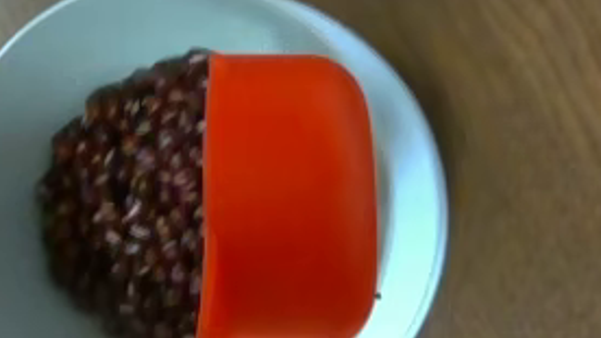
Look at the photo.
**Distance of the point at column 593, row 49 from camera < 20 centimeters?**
nope

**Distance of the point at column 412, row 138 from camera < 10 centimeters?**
nope

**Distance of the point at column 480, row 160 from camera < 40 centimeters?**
yep

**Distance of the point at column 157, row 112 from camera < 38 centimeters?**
yep

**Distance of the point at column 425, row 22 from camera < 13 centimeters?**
nope

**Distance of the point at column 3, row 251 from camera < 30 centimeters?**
yep

